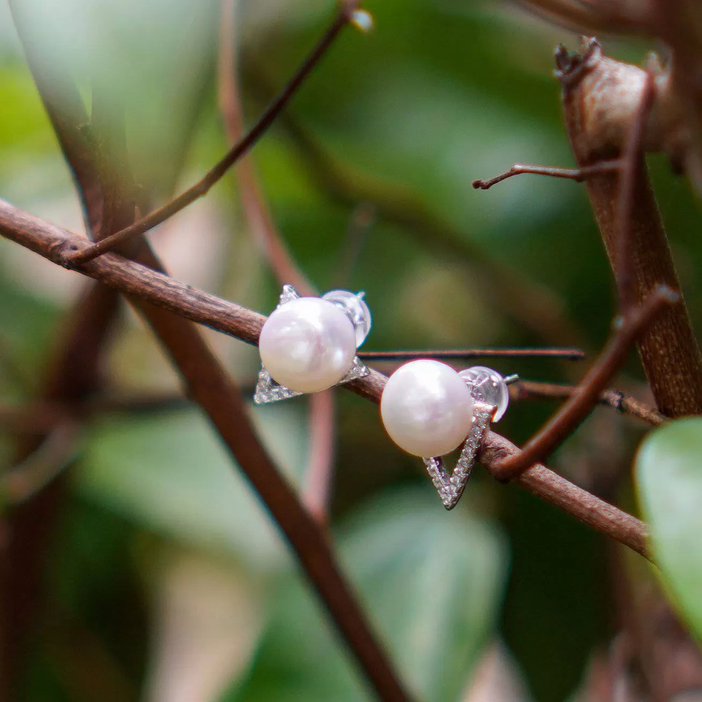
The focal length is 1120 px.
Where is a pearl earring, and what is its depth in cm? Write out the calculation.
Position in the image: (444, 416)
Edge pixels: (442, 363), (448, 509)
Span in pixels = sqrt((448 - 442)^2 + (509 - 363)^2) = 146 px
Physical span: about 1.2 cm
Distance = focal length * physical span / span in pixels = 1120 * 1.2 / 146 = 9.2 cm
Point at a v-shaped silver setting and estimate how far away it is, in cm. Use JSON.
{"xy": [283, 392], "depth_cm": 9.7}
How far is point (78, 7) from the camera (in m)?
0.100
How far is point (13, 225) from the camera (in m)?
0.094
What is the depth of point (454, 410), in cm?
9.0
